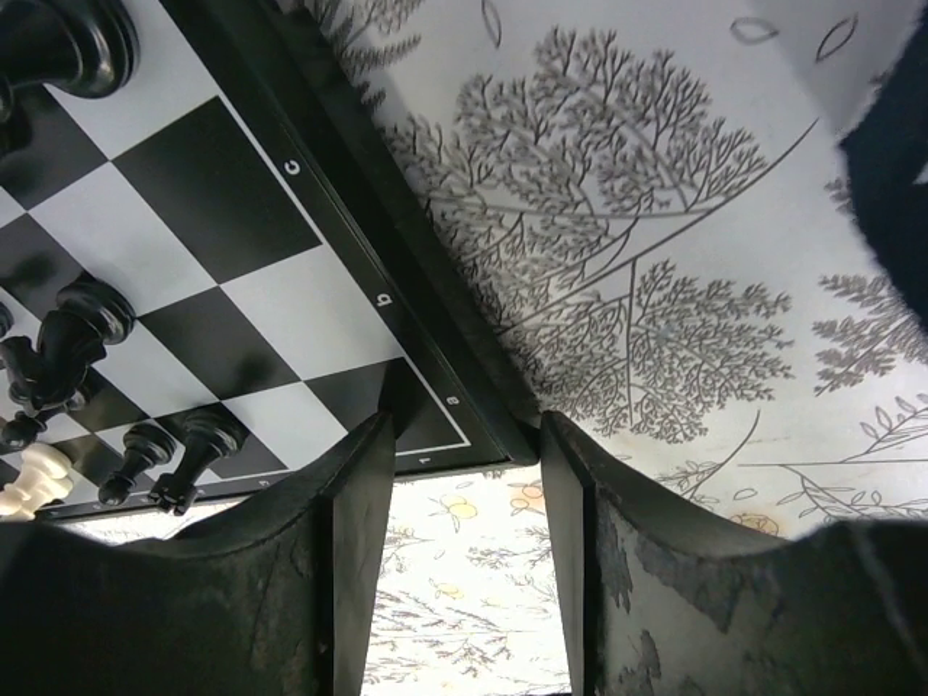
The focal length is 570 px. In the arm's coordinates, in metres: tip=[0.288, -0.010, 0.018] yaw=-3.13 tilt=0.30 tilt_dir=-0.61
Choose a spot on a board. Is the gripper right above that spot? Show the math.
Board: pixel (147, 189)
Spot straight below the gripper: (463, 427)
Error right in the picture ≈ -0.062 m
Error up in the picture ≈ 0.064 m
Picture right, in the arm's axes = (cos(yaw), sin(yaw)) = (cos(-3.13), sin(-3.13)) = (-1.000, -0.012)
Picture up, in the arm's axes = (-sin(yaw), cos(yaw)) = (0.012, -1.000)
Move = error right × picture right + error up × picture up = -0.062 × (-1.000, -0.012) + 0.064 × (0.012, -1.000) = (0.063, -0.063) m
Goal = tip + move = (0.288, -0.010) + (0.063, -0.063) = (0.351, -0.073) m
Length of the move = √(0.063² + (-0.063)²) = 0.089 m
Lined up (within 0.02 m)? 0.089 ≥ 0.02, so no
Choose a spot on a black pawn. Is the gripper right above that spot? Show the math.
Black pawn: pixel (150, 445)
Spot straight below the gripper: (463, 427)
Error right in the picture ≈ -0.098 m
Error up in the picture ≈ -0.024 m
Picture right, in the arm's axes = (cos(yaw), sin(yaw)) = (cos(-3.13), sin(-3.13)) = (-1.000, -0.012)
Picture up, in the arm's axes = (-sin(yaw), cos(yaw)) = (0.012, -1.000)
Move = error right × picture right + error up × picture up = -0.098 × (-1.000, -0.012) + (-0.024) × (0.012, -1.000) = (0.098, 0.025) m
Goal = tip + move = (0.288, -0.010) + (0.098, 0.025) = (0.386, 0.015) m
Length of the move = √(0.098² + 0.025²) = 0.101 m
Lined up (within 0.02 m)? 0.101 ≥ 0.02, so no
